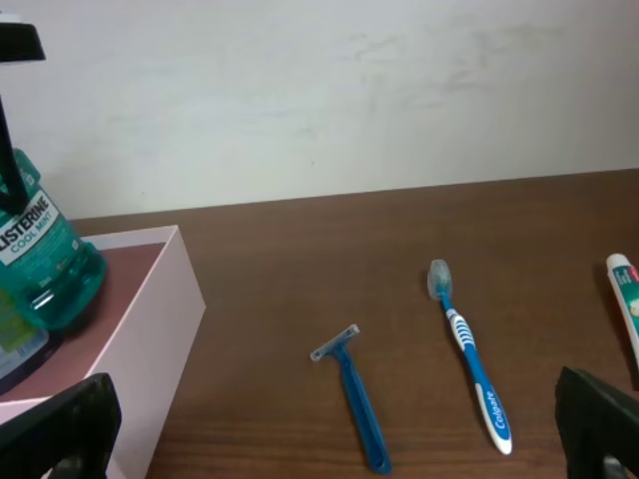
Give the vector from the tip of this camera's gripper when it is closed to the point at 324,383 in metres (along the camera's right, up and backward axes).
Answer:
(0.003, -0.074, -0.229)

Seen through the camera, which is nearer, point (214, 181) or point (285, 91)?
point (285, 91)

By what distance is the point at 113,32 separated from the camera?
0.556 meters

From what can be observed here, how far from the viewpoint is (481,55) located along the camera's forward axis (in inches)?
20.86

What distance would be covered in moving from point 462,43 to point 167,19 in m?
0.371

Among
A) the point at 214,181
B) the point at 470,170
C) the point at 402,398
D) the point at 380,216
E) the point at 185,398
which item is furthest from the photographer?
the point at 214,181

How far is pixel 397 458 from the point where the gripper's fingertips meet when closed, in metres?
0.201

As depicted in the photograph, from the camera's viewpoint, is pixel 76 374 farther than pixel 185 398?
Yes

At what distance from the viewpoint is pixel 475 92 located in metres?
0.552

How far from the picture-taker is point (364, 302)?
0.403 meters

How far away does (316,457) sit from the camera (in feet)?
0.892

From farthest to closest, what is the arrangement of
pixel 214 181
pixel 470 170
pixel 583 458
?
pixel 214 181 → pixel 470 170 → pixel 583 458

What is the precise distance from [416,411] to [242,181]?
0.443m

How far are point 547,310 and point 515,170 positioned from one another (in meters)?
0.299

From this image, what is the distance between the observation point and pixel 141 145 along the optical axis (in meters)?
0.629

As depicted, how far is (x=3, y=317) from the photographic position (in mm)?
349

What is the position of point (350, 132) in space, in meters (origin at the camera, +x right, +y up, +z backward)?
(0.043, 0.147, -0.593)

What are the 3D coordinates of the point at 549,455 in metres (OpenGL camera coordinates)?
(0.135, -0.127, -0.250)

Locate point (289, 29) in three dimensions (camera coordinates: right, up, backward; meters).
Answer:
(-0.037, 0.262, -0.537)

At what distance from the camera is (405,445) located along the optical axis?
0.270 m

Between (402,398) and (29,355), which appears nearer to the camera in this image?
(402,398)

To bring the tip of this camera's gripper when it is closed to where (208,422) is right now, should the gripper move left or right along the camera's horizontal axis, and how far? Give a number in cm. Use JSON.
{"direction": "left", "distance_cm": 8.0}

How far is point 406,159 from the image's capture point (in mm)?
604

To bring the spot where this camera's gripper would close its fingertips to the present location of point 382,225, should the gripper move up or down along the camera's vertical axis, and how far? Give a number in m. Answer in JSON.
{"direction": "up", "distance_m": 0.052}

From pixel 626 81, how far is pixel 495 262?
31.8 centimetres

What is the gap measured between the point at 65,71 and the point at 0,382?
42.5cm

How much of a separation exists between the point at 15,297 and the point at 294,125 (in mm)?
389
